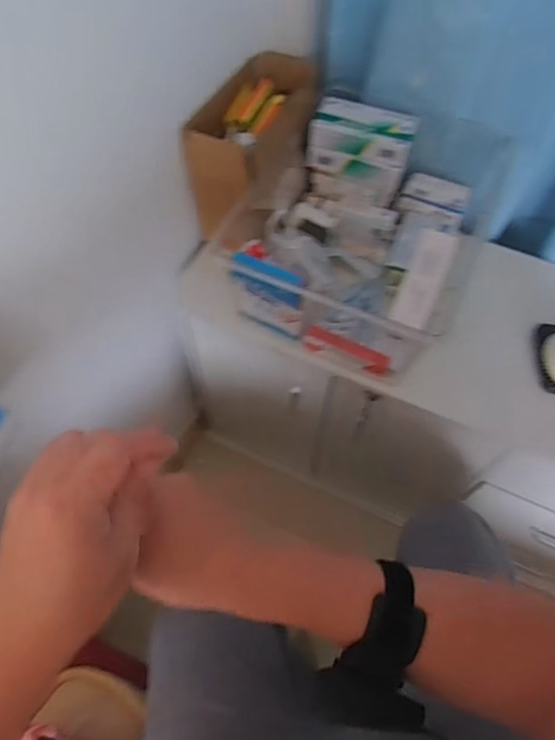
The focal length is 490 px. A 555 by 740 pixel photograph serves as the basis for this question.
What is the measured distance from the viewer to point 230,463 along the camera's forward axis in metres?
1.197

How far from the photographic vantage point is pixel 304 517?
1.261 m

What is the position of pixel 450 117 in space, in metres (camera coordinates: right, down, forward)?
(0.246, -0.359, 0.695)

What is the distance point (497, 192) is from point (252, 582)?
2.267 feet

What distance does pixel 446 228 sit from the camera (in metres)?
0.750

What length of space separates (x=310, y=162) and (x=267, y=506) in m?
0.823

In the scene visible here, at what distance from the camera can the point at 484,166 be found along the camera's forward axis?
2.386 feet

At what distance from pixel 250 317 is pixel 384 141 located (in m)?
0.312

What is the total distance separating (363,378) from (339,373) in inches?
1.37

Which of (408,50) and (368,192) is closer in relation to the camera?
(408,50)

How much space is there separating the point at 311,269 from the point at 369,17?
356mm

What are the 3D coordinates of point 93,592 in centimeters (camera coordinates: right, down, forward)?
(-9.7, 11.8, 25.8)

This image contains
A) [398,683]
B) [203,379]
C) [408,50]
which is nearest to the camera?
[398,683]

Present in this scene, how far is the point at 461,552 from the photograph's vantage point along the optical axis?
684 millimetres

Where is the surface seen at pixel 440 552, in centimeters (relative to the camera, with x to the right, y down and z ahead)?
(23.7, 26.5, 71.0)

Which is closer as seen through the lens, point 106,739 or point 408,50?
point 106,739

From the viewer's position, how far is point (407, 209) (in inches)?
30.34

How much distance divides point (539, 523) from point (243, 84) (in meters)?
0.842

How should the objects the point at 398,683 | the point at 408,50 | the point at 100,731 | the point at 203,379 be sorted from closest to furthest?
the point at 398,683 < the point at 100,731 < the point at 408,50 < the point at 203,379

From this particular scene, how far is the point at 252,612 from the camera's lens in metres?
0.318

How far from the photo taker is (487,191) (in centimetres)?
75.2

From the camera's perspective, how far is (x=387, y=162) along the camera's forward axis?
704 mm

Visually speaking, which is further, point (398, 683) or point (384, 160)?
point (384, 160)
